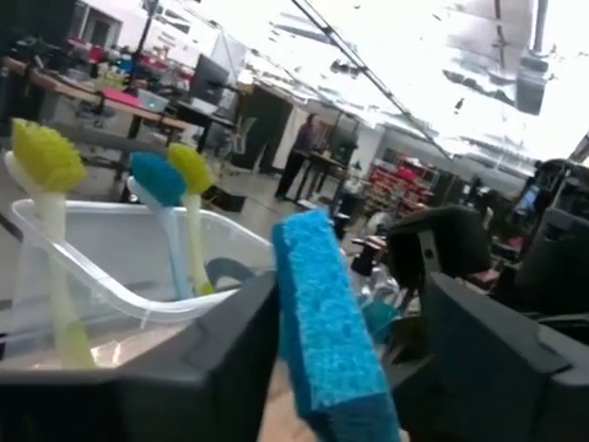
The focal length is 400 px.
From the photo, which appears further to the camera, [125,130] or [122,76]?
[125,130]

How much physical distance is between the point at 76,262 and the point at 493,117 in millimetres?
5262

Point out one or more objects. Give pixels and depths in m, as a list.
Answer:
- sponge (329, 332): 0.088 m

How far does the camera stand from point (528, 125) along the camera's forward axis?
4.526 meters

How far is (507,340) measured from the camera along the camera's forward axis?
6.6 centimetres

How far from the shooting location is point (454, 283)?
0.314ft

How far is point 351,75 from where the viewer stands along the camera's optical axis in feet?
16.792

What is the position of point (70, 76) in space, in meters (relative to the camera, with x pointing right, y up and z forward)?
(-1.763, 1.141, 3.278)

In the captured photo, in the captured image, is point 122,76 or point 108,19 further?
point 108,19

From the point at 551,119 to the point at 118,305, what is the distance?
5.168 metres

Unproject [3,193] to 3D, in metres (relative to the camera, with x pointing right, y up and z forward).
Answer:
(-2.028, 0.192, 2.922)

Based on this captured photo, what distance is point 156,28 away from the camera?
450.5 centimetres

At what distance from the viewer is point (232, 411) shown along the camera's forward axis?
6.8cm

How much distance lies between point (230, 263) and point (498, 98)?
5094 millimetres

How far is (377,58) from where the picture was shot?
501.8cm

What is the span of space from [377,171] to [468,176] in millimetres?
1123

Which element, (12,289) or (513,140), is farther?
(513,140)

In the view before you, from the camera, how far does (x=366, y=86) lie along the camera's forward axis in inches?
200.85
